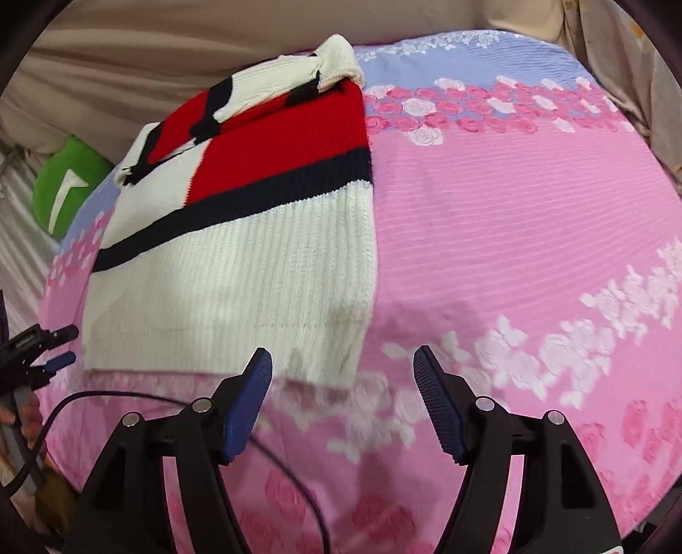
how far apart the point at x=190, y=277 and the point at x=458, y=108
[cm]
32.6
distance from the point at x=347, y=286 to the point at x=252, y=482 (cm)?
15.1
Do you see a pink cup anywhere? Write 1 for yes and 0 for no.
0
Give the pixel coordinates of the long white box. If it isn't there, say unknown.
unknown
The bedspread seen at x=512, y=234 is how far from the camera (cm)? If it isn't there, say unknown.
15.7
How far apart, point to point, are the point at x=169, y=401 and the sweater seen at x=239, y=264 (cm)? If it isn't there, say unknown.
13.6
